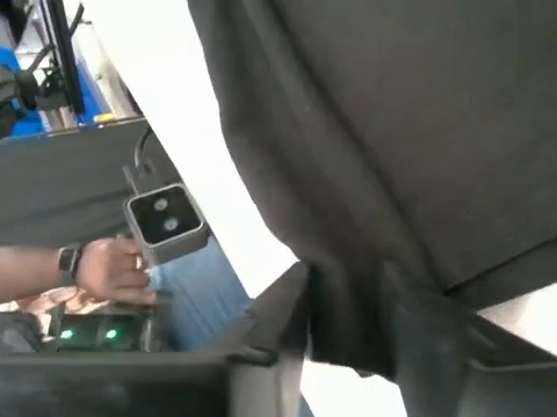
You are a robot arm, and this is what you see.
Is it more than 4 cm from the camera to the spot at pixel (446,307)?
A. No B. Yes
B.
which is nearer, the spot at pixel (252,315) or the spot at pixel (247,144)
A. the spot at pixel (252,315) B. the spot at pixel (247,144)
A.
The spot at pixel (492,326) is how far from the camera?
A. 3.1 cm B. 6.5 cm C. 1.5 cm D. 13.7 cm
B.
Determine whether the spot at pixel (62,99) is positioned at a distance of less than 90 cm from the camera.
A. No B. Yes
B.
